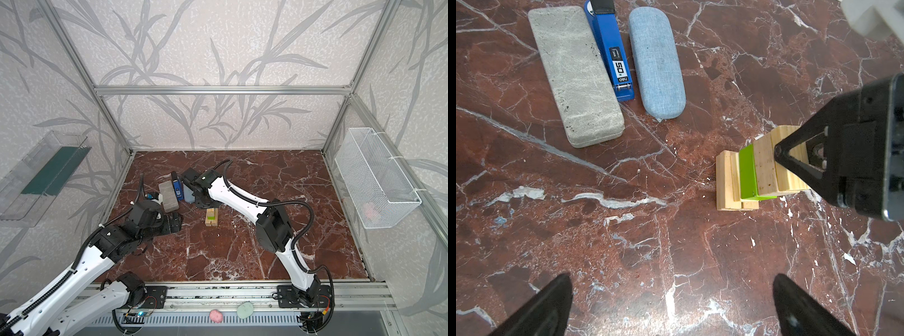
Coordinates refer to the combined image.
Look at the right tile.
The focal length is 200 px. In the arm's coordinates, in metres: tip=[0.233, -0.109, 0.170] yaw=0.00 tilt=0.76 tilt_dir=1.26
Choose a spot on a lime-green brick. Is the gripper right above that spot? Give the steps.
Lime-green brick: pixel (749, 173)
Where the gripper would land: (634, 251)
Error right in the picture: about 0.125 m
Error up in the picture: about 0.085 m
Picture right, in the arm's axes = (cos(yaw), sin(yaw)) = (cos(0.00), sin(0.00)) = (1.000, 0.000)
Picture up, in the arm's axes = (-sin(yaw), cos(yaw)) = (0.000, 1.000)
Move = error right * picture right + error up * picture up = 0.125 * (1.000, 0.000) + 0.085 * (0.000, 1.000) = (0.125, 0.085) m
New position = tip + move = (0.233, -0.109) + (0.125, 0.085) = (0.358, -0.024) m
Length of the move = sqrt(0.125^2 + 0.085^2) = 0.151 m
Lined up (within 0.02 m)? 0.151 >= 0.02, so no
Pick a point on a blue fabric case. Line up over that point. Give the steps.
Blue fabric case: pixel (657, 61)
Where the gripper would land: (634, 251)
Error right in the picture: about 0.014 m
Error up in the picture: about 0.227 m
Picture right, in the arm's axes = (cos(yaw), sin(yaw)) = (cos(0.00), sin(0.00)) = (1.000, 0.000)
Picture up, in the arm's axes = (-sin(yaw), cos(yaw)) = (0.000, 1.000)
Move = error right * picture right + error up * picture up = 0.014 * (1.000, 0.000) + 0.227 * (0.000, 1.000) = (0.014, 0.227) m
New position = tip + move = (0.233, -0.109) + (0.014, 0.227) = (0.247, 0.118) m
Length of the move = sqrt(0.014^2 + 0.227^2) = 0.227 m
Lined up before the move (within 0.02 m)? 0.227 >= 0.02, so no
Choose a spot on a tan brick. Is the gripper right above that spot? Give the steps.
Tan brick: pixel (765, 165)
Where the gripper would land: (634, 251)
Error right in the picture: about 0.124 m
Error up in the picture: about 0.086 m
Picture right, in the arm's axes = (cos(yaw), sin(yaw)) = (cos(0.00), sin(0.00)) = (1.000, 0.000)
Picture up, in the arm's axes = (-sin(yaw), cos(yaw)) = (0.000, 1.000)
Move = error right * picture right + error up * picture up = 0.124 * (1.000, 0.000) + 0.086 * (0.000, 1.000) = (0.124, 0.086) m
New position = tip + move = (0.233, -0.109) + (0.124, 0.086) = (0.357, -0.023) m
Length of the move = sqrt(0.124^2 + 0.086^2) = 0.151 m
Lined up (within 0.02 m)? 0.151 >= 0.02, so no
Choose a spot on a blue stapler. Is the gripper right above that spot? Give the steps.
Blue stapler: pixel (611, 55)
Where the gripper would land: (634, 251)
Error right in the picture: about -0.044 m
Error up in the picture: about 0.219 m
Picture right, in the arm's axes = (cos(yaw), sin(yaw)) = (cos(0.00), sin(0.00)) = (1.000, 0.000)
Picture up, in the arm's axes = (-sin(yaw), cos(yaw)) = (0.000, 1.000)
Move = error right * picture right + error up * picture up = -0.044 * (1.000, 0.000) + 0.219 * (0.000, 1.000) = (-0.044, 0.219) m
New position = tip + move = (0.233, -0.109) + (-0.044, 0.219) = (0.189, 0.110) m
Length of the move = sqrt((-0.044)^2 + 0.219^2) = 0.223 m
Lined up (within 0.02 m)? 0.223 >= 0.02, so no
